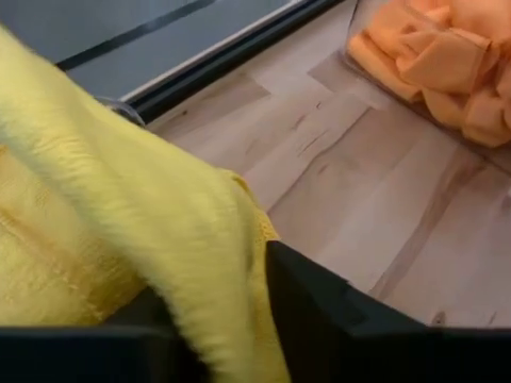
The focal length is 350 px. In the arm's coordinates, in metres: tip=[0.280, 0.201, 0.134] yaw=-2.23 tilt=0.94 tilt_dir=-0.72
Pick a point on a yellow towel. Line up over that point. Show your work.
Yellow towel: at (105, 206)
Going straight down, the gripper lands at: (239, 254)
Error right in the image ≈ -0.037 m
Error up in the image ≈ -0.001 m
Image right, in the arm's axes = (cos(yaw), sin(yaw)) = (cos(-2.23), sin(-2.23)) = (-0.612, -0.790)
Image up, in the arm's axes = (-sin(yaw), cos(yaw)) = (0.790, -0.612)
Move = error right · image right + error up · image up = -0.037 · (-0.612, -0.790) + (-0.001) · (0.790, -0.612) = (0.022, 0.030) m
Target = tip + move = (0.280, 0.201) + (0.022, 0.030) = (0.302, 0.231) m
Length of the move = √(0.022² + 0.030²) = 0.037 m
Already lined up (within 0.02 m)? 0.037 ≥ 0.02, so no
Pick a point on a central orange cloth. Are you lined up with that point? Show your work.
Central orange cloth: at (434, 46)
Going straight down, the gripper lands at: (239, 254)
Error right in the image ≈ 0.193 m
Error up in the image ≈ 0.229 m
Image right, in the arm's axes = (cos(yaw), sin(yaw)) = (cos(-2.23), sin(-2.23)) = (-0.612, -0.790)
Image up, in the arm's axes = (-sin(yaw), cos(yaw)) = (0.790, -0.612)
Move = error right · image right + error up · image up = 0.193 · (-0.612, -0.790) + 0.229 · (0.790, -0.612) = (0.063, -0.293) m
Target = tip + move = (0.280, 0.201) + (0.063, -0.293) = (0.343, -0.092) m
Length of the move = √(0.063² + (-0.293)²) = 0.300 m
Lined up (within 0.02 m)? 0.300 ≥ 0.02, so no
